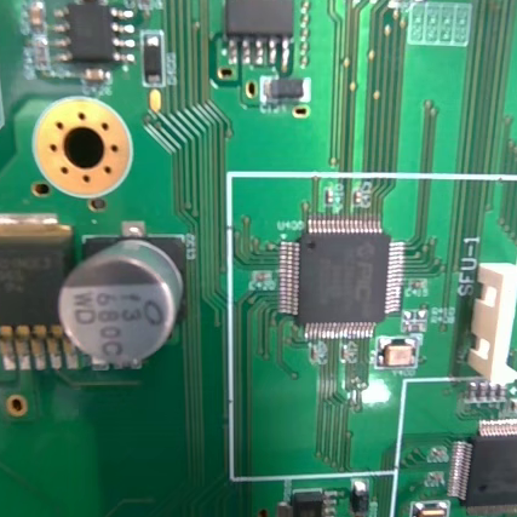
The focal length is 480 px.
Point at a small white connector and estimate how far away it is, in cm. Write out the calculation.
Location: (493, 319)
Endpoints: (489, 380), (507, 263)
Span in the image = sqrt((507 - 489)**2 + (380 - 263)**2) = 118 px
Actual span ~ 1.3 cm
Depth = focal length * actual span / span in the image = 480 * 1.3 / 118 = 5.3 cm
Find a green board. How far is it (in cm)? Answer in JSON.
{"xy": [451, 125], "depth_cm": 5.0}
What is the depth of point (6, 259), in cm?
4.5
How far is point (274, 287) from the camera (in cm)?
5.2
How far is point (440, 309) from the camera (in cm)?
5.5
